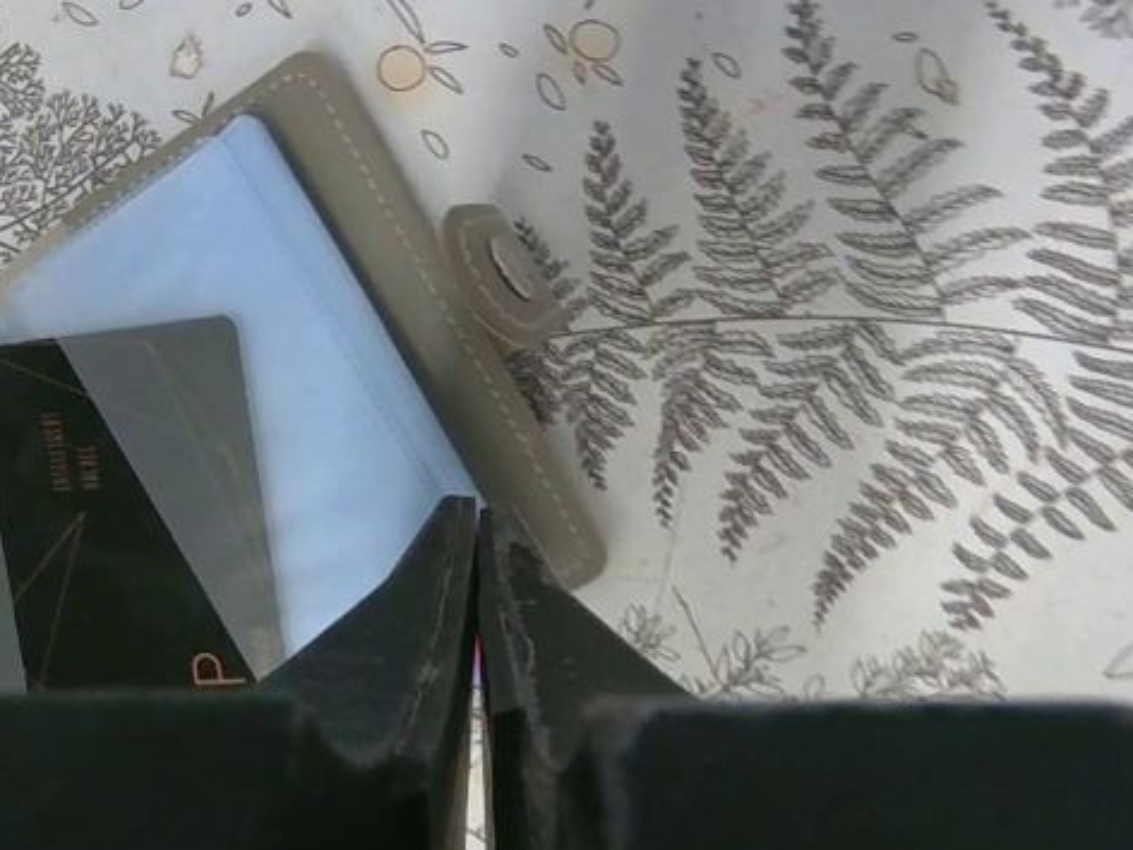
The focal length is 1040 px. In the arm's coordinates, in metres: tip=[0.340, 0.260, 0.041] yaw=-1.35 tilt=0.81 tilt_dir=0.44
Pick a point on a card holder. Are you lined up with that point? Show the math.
Card holder: at (176, 241)
Going straight down, the gripper lands at: (522, 484)
Gap right in the picture ≈ -0.058 m
Gap up in the picture ≈ 0.043 m
Picture right, in the arm's axes = (cos(yaw), sin(yaw)) = (cos(-1.35), sin(-1.35)) = (0.219, -0.976)
Picture up, in the arm's axes = (-sin(yaw), cos(yaw)) = (0.976, 0.219)
Move = gap right × picture right + gap up × picture up = -0.058 × (0.219, -0.976) + 0.043 × (0.976, 0.219) = (0.029, 0.066) m
Target = tip + move = (0.340, 0.260) + (0.029, 0.066) = (0.369, 0.326) m
Distance to move = √(0.029² + 0.066²) = 0.072 m
Lined up (within 0.02 m)? 0.072 ≥ 0.02, so no
